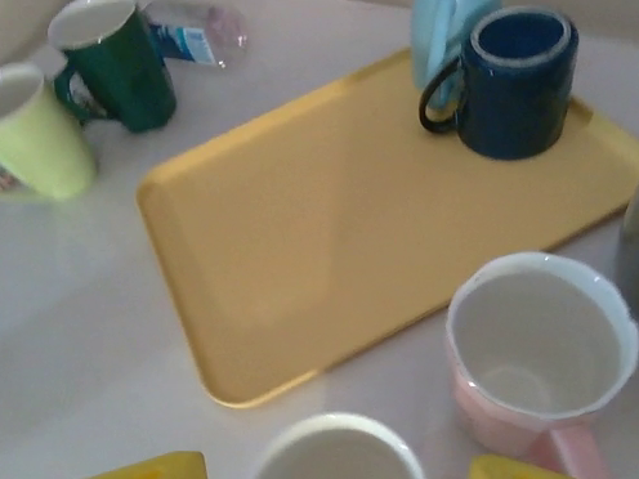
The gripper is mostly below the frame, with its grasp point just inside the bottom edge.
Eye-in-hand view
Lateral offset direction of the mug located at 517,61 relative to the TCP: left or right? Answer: right
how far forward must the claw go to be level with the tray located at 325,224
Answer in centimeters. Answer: 33.7
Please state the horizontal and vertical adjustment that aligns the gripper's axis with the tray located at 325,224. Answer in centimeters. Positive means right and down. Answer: -0.9, 6.5
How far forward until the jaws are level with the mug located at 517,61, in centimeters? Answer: 32.7
